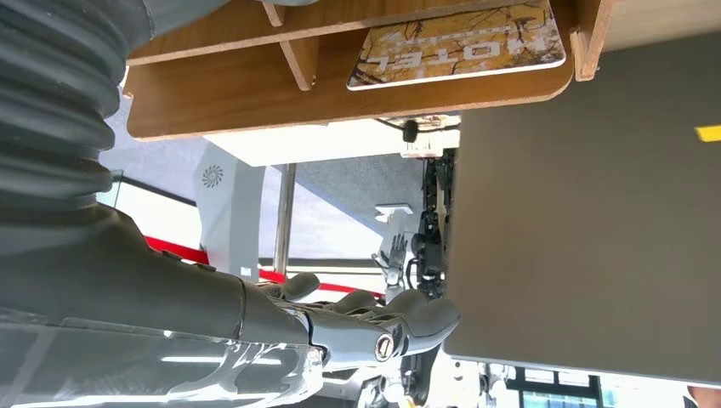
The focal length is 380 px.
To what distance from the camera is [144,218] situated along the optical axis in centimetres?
387.0

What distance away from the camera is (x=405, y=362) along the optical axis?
1942mm
